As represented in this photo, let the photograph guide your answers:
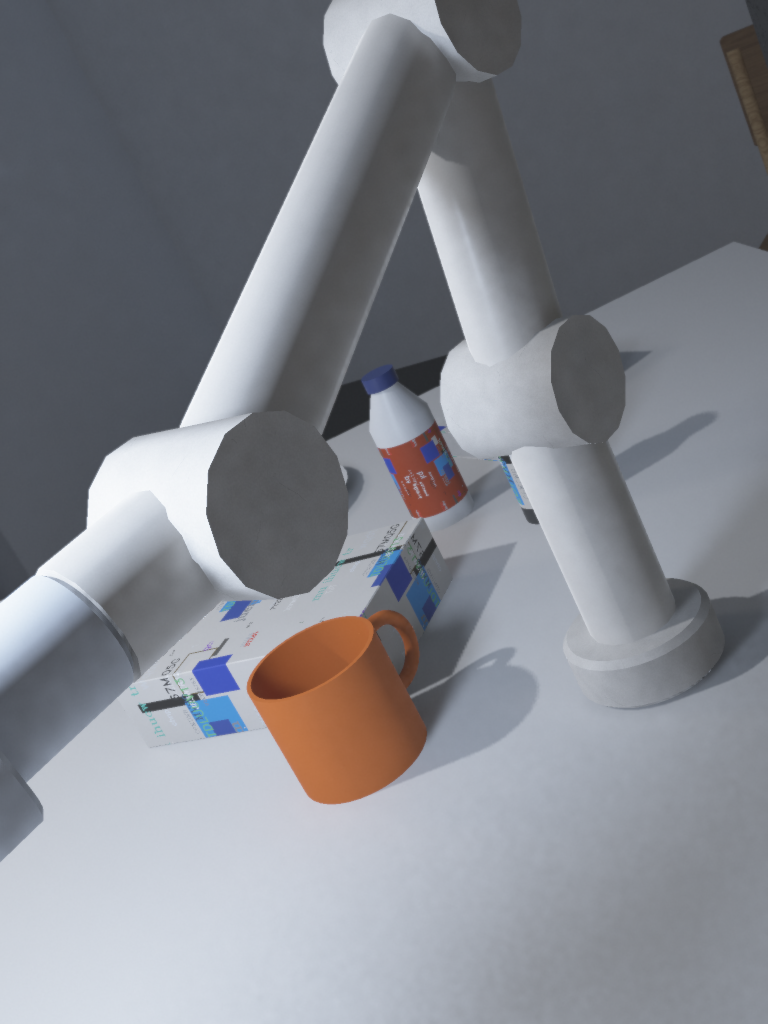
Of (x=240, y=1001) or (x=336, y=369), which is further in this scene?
(x=240, y=1001)

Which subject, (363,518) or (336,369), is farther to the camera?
(363,518)

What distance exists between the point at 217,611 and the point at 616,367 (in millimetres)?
430

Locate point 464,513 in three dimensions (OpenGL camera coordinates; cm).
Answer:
(7.1, -0.1, -108.6)

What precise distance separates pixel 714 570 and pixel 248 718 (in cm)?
35.1

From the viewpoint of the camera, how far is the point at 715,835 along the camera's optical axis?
59.9 cm

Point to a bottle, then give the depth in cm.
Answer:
(415, 452), 105.8 cm

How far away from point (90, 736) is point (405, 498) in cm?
33.8

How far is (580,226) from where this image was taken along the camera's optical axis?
161.55 inches

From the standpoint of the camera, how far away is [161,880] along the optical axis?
2.573 ft

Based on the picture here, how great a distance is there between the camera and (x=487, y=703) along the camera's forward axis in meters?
0.798

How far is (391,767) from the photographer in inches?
30.10

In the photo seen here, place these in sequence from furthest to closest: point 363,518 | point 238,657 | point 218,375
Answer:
1. point 363,518
2. point 238,657
3. point 218,375

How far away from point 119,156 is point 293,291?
4536mm

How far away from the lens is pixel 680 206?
12.850ft

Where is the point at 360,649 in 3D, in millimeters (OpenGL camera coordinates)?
(-16, -92, -816)

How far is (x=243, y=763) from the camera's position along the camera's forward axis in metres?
0.872

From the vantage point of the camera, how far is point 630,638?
71.7cm
